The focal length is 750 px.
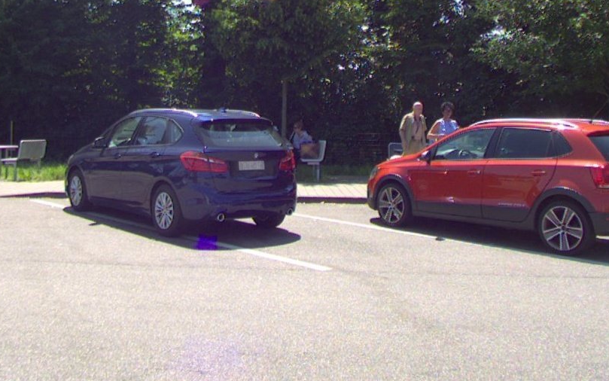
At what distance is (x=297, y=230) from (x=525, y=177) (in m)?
2.80

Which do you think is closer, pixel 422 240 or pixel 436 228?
pixel 422 240

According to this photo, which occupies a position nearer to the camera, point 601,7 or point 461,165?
point 461,165

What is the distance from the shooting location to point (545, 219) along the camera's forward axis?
29.8 ft

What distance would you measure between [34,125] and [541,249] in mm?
24816

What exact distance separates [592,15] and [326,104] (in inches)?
456

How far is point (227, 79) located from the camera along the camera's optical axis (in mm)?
24667

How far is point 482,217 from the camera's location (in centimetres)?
966

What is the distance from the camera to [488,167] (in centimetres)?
955

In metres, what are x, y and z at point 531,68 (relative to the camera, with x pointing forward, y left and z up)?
(19.68, -5.67, 3.00)

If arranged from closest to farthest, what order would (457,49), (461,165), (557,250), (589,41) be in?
(557,250) < (461,165) < (589,41) < (457,49)

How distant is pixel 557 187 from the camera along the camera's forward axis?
348 inches

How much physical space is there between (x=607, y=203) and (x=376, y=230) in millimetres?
2816

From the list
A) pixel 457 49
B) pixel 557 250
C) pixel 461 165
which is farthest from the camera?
pixel 457 49

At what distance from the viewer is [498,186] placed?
31.1 feet

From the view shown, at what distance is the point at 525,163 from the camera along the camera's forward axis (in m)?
9.20

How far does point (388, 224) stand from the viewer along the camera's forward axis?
34.8 feet

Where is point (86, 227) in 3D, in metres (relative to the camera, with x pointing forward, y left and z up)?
(9.58, 2.84, -0.48)

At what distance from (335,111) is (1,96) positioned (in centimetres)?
1258

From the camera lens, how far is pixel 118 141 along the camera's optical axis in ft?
34.4

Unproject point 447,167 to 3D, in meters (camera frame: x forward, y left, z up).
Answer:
(10.00, -1.81, 0.30)

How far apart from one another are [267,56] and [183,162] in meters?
9.89
